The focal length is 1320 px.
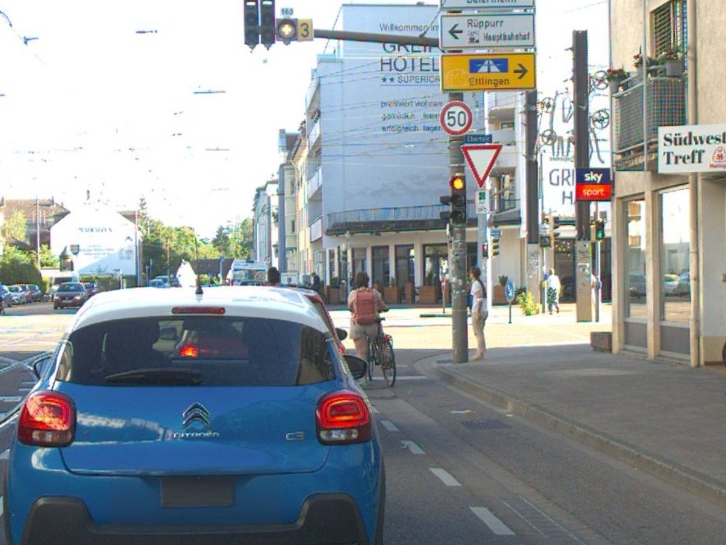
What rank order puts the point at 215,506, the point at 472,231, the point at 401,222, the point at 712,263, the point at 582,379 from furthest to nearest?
the point at 401,222 → the point at 472,231 → the point at 712,263 → the point at 582,379 → the point at 215,506

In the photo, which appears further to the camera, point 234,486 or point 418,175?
point 418,175

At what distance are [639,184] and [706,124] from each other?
4228 millimetres

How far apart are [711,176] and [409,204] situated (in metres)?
55.6

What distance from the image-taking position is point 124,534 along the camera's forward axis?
539cm

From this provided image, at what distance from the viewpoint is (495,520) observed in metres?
8.69

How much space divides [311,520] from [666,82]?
1491 centimetres

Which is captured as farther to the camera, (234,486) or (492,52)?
(492,52)

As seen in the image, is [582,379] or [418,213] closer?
[582,379]

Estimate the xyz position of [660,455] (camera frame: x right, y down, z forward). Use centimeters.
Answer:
(241, 141, 1071)

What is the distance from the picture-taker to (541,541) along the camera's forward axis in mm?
8051

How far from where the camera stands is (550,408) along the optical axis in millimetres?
14459

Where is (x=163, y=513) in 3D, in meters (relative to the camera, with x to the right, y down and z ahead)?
(-0.83, 0.96, 5.49)

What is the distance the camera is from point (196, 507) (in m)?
5.42

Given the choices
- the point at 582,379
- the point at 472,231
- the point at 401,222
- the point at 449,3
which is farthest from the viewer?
the point at 401,222

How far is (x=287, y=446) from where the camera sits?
5.58 meters

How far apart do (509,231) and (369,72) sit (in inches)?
509

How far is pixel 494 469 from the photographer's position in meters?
11.2

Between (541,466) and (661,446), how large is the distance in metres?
1.02

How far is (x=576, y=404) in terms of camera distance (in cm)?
1479

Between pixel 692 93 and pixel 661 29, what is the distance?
245 cm

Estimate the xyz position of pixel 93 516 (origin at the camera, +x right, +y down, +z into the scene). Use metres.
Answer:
(-1.11, 0.96, 5.41)

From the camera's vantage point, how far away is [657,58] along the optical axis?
761 inches
